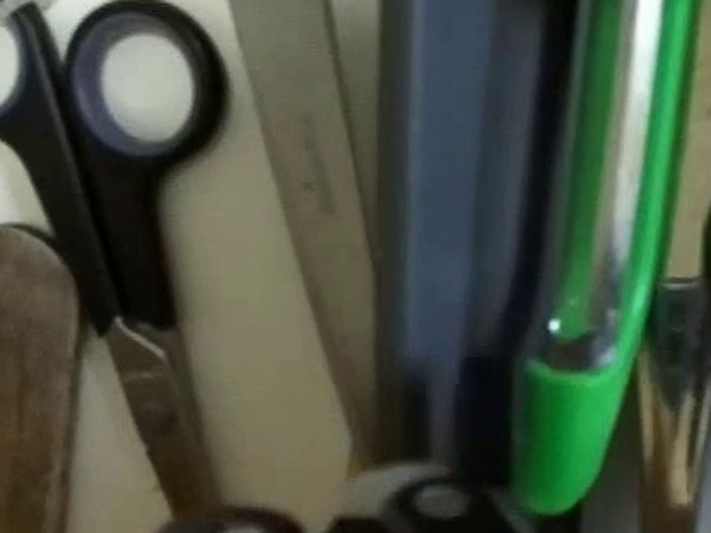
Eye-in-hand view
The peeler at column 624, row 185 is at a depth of 161 mm.
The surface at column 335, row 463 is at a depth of 234 mm.
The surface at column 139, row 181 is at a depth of 226 mm.
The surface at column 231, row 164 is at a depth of 225 mm.
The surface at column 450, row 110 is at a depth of 163 mm.
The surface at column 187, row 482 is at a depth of 242 mm.
